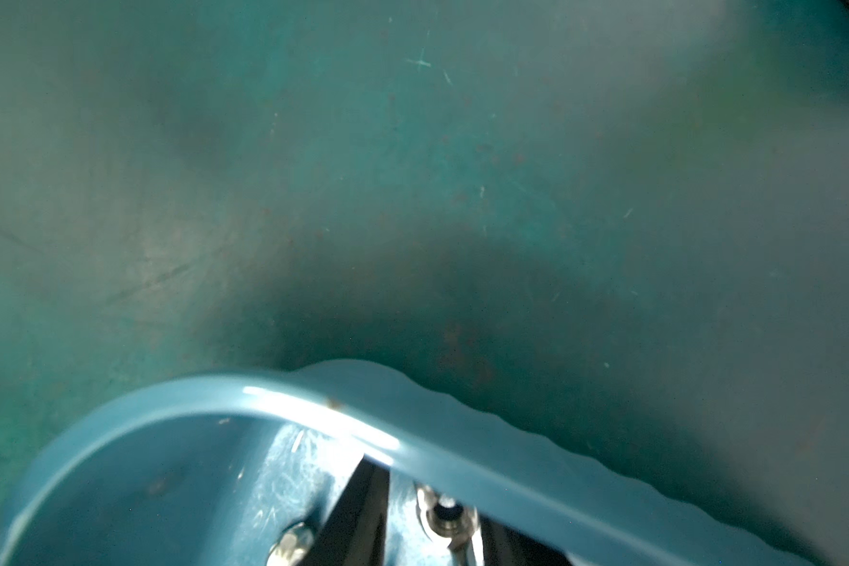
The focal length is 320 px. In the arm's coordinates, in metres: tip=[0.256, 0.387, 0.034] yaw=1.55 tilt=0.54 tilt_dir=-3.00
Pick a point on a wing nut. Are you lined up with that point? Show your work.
Wing nut: pixel (443, 517)
Going straight down, the gripper lands at: (429, 441)
Error right in the picture: about 0.004 m
Error up in the picture: about -0.020 m
Picture right, in the arm's axes = (cos(yaw), sin(yaw)) = (cos(1.55), sin(1.55)) = (0.021, 1.000)
Picture up, in the arm's axes = (-sin(yaw), cos(yaw)) = (-1.000, 0.021)
Move = error right * picture right + error up * picture up = 0.004 * (0.021, 1.000) + (-0.020) * (-1.000, 0.021) = (0.020, 0.004) m
Goal = tip + move = (0.256, 0.387) + (0.020, 0.004) = (0.276, 0.391) m
Distance to move = sqrt(0.020^2 + 0.004^2) = 0.02040 m
Lined up (within 0.02 m)? 0.02040 >= 0.02, so no
